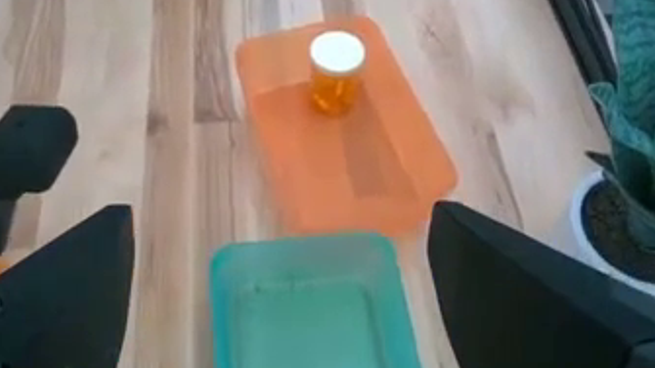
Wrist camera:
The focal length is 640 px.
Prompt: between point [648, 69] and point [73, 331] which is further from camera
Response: Point [648, 69].

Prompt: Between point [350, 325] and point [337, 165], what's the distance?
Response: ~14.0 centimetres.

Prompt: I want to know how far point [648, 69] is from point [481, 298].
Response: ~36.7 centimetres.

